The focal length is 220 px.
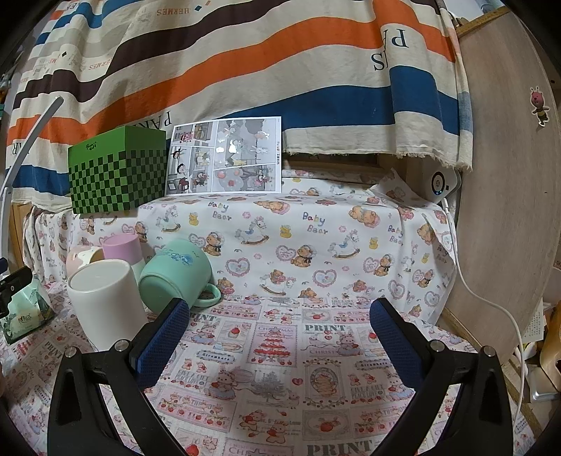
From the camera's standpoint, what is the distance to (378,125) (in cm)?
27.2

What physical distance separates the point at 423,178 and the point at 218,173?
393 millimetres

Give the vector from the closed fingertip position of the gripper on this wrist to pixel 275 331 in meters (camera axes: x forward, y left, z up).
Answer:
(0.126, 0.007, -0.084)

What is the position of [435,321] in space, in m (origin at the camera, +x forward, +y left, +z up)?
(0.298, -0.286, -0.156)

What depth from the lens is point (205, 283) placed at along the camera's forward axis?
11.72 inches

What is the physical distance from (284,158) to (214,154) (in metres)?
0.133

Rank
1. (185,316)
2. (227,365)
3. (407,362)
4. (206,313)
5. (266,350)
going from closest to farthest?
(407,362) < (185,316) < (227,365) < (266,350) < (206,313)

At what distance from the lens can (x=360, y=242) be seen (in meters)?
0.296

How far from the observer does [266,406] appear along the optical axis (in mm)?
149

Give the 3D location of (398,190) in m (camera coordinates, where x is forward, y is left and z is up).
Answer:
(0.368, -0.230, 0.089)

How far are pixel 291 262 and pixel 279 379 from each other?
170mm

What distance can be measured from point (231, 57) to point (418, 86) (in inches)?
13.46

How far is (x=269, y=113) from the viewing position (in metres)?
0.377

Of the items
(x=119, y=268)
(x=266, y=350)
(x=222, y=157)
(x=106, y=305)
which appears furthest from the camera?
(x=222, y=157)

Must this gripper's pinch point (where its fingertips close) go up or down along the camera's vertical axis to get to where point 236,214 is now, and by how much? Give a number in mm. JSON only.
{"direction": "up", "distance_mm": 67}

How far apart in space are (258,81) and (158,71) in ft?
0.716

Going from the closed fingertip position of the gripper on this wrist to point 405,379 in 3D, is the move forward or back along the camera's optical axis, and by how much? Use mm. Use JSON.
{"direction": "back", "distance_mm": 67}

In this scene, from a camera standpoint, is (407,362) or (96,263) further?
(96,263)

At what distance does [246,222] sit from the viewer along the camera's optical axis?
29.2cm

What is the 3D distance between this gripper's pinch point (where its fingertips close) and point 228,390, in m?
0.126

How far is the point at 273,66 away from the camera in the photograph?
311mm

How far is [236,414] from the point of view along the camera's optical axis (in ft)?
0.450

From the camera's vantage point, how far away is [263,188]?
38.0 centimetres

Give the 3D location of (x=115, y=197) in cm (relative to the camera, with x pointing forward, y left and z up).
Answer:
(26.4, 25.9, 6.2)

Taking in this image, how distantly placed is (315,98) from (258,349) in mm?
368

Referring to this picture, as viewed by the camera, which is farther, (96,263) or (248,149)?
(248,149)

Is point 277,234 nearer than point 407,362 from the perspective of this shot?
No
